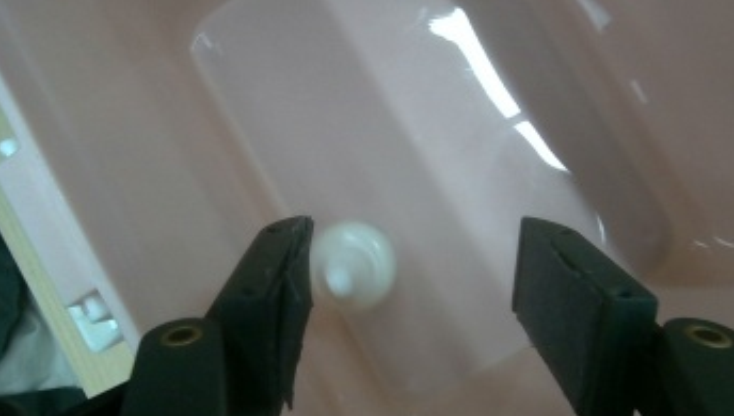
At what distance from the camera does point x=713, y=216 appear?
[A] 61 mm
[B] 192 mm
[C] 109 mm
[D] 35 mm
[B] 192 mm
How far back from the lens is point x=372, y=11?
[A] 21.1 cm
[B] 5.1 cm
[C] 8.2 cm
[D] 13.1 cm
[A] 21.1 cm
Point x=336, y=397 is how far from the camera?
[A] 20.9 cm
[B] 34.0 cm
[A] 20.9 cm
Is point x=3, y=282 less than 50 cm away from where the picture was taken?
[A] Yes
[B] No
[A] Yes
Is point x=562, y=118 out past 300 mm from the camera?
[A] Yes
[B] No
[B] No
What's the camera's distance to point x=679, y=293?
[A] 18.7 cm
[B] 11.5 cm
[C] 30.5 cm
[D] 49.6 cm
[A] 18.7 cm
